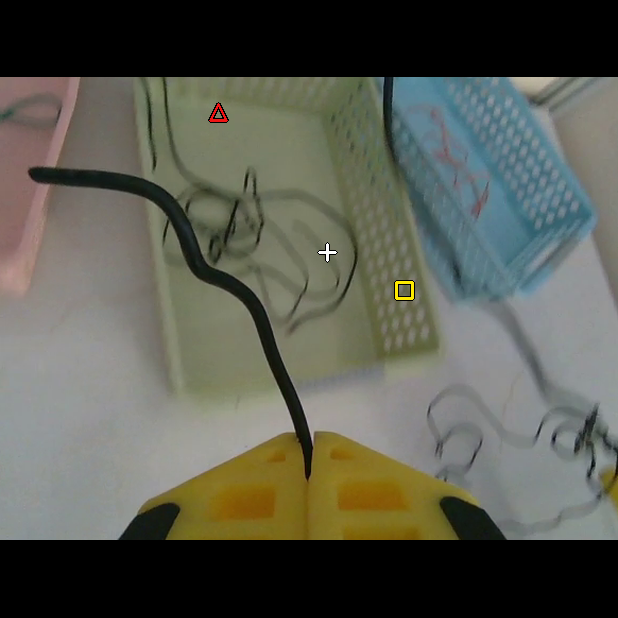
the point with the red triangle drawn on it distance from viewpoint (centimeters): 38.6
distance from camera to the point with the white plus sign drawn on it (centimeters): 40.0
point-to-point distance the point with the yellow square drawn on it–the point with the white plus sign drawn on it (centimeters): 8.4
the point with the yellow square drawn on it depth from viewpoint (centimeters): 36.0
